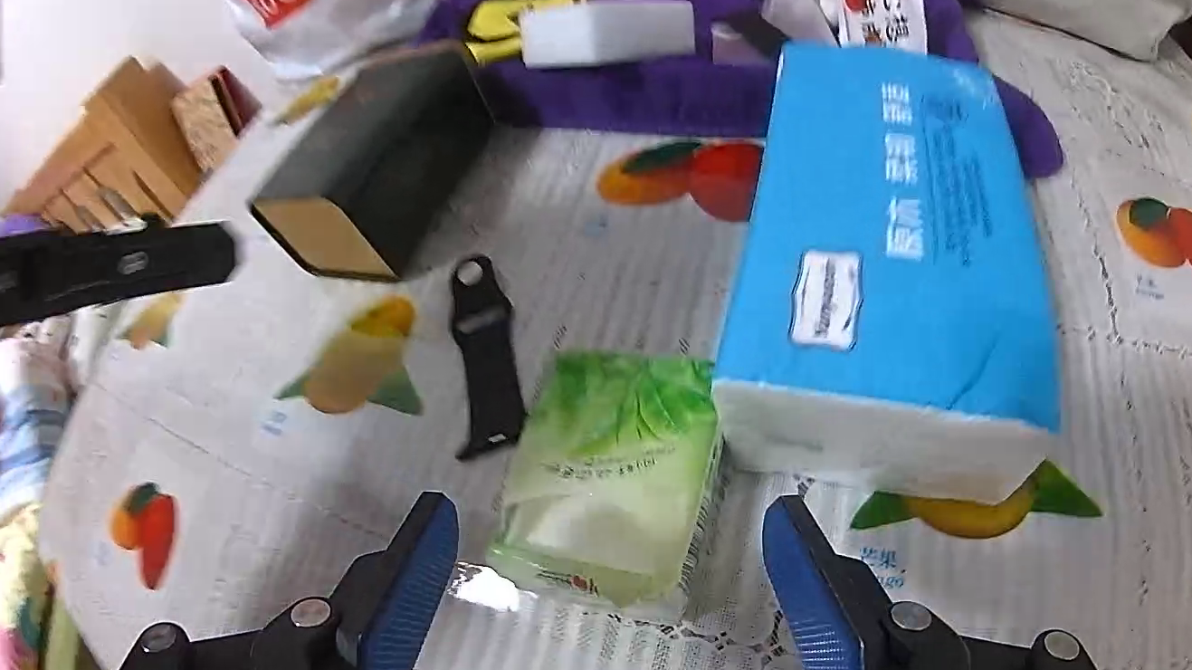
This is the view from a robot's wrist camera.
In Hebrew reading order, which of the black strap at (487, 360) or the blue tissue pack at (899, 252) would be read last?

The black strap.

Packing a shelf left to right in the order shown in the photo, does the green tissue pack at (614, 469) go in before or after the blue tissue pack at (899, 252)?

Before.

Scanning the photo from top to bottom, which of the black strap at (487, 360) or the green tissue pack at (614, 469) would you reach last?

The green tissue pack.

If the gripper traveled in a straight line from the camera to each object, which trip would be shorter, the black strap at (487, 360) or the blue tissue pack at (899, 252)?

The blue tissue pack.

